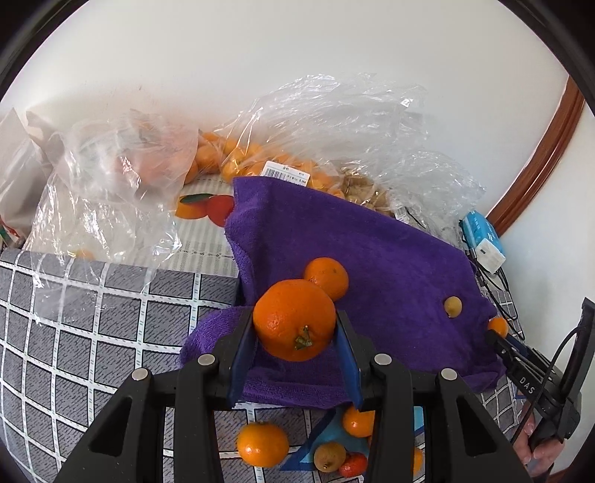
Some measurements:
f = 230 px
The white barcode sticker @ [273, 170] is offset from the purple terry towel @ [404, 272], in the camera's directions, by 163 mm to the left, 124 mm up and 5 mm back.
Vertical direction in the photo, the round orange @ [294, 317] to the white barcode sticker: up.
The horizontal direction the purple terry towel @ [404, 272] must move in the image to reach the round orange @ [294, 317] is left.
